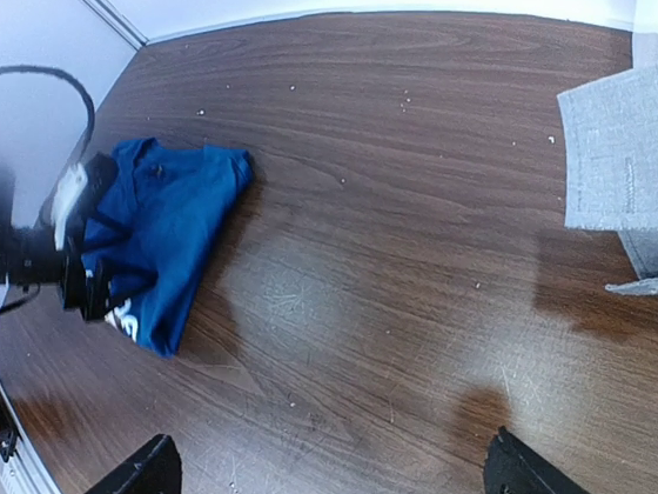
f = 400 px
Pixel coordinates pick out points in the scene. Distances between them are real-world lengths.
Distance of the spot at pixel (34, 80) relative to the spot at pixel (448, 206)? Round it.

approx 78 cm

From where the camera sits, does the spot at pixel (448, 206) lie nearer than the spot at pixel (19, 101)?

Yes.

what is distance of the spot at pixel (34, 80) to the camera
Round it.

Its depth is about 58 cm.

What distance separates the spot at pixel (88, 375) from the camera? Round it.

The camera is 40 cm from the spot at pixel (88, 375).

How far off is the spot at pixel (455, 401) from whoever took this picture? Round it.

I'd estimate 24 cm.

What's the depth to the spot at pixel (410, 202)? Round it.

Maybe 31 cm.

